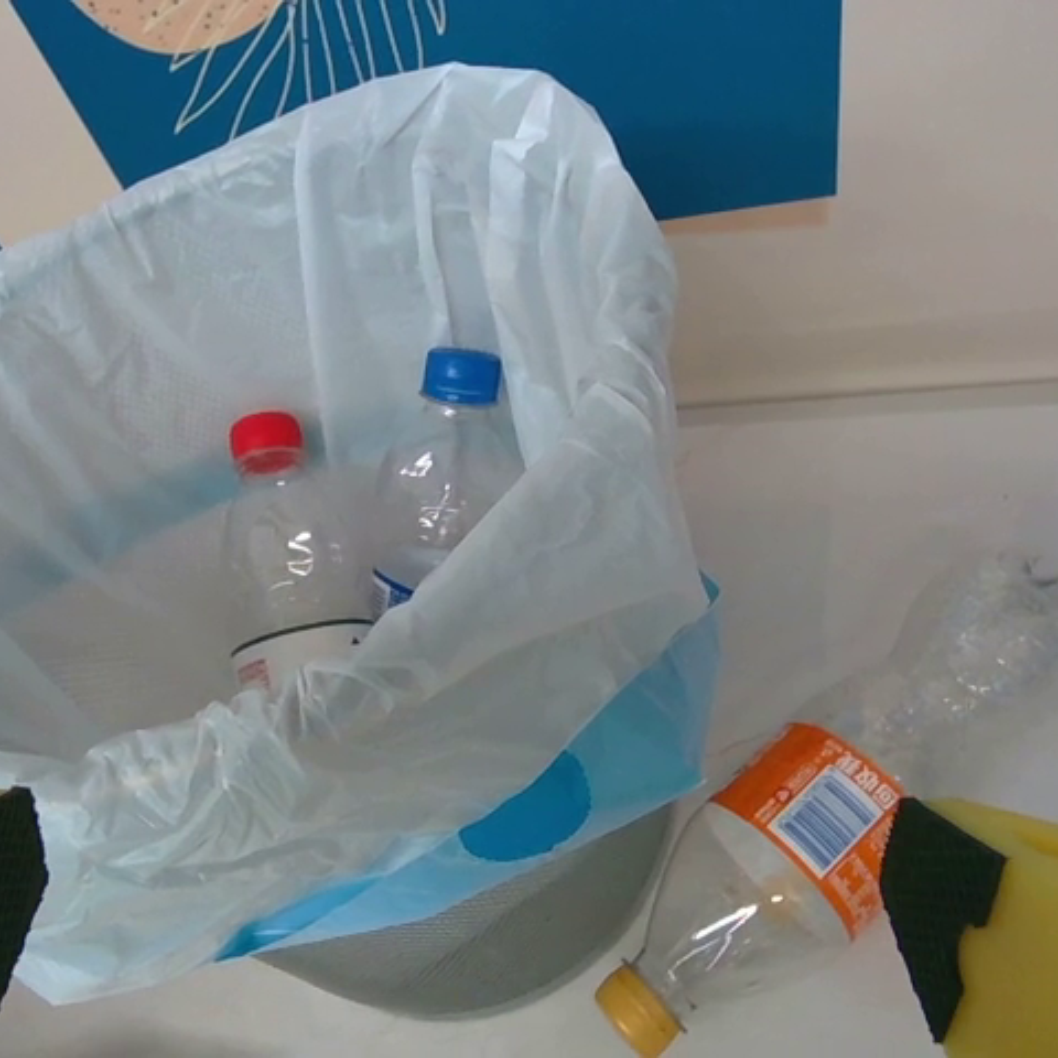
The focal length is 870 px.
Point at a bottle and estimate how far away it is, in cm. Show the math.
Location: (300, 574)
Edges: (225, 554), (354, 545)
Size in the image = sqrt((354 - 225)^2 + (554 - 545)^2) = 129 px
True size ≈ 5.6 cm
Depth = focal length * true size / size in the image = 870 * 5.6 / 129 = 37.8 cm
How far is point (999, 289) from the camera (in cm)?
47.5
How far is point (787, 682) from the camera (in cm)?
42.0
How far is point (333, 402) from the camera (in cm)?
38.3
